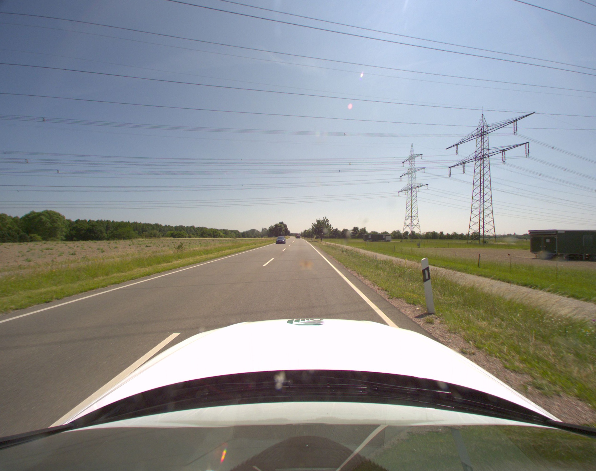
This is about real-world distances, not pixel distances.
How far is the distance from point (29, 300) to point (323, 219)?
5639 cm

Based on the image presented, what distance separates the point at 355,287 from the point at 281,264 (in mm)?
6210

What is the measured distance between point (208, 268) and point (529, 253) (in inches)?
1770

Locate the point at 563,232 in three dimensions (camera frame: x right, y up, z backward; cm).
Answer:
(2971, 15, -2533)

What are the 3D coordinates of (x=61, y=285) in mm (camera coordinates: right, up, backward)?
(-7938, -1660, -7351)

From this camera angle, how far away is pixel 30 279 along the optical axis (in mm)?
7037

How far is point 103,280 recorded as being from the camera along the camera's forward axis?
806 cm

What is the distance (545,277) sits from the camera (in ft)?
42.1

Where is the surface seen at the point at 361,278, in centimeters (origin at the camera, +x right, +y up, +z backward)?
(211, -156, -795)

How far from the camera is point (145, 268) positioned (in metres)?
10.8

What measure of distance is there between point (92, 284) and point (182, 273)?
2839 mm

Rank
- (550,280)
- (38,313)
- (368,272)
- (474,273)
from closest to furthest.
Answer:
1. (38,313)
2. (368,272)
3. (550,280)
4. (474,273)

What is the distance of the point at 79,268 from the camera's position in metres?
9.81

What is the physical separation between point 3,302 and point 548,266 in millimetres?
30387

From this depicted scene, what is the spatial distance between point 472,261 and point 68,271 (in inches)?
1105

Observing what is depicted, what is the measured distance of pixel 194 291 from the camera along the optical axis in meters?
6.29

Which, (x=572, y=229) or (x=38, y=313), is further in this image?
(x=572, y=229)

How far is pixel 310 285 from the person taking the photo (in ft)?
22.2

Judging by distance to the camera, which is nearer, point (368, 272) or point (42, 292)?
point (42, 292)

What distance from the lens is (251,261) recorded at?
1361 cm

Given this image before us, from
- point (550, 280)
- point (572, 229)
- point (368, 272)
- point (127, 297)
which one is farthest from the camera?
point (572, 229)

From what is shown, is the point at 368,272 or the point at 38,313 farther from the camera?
the point at 368,272

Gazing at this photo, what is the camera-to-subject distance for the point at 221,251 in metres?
22.0
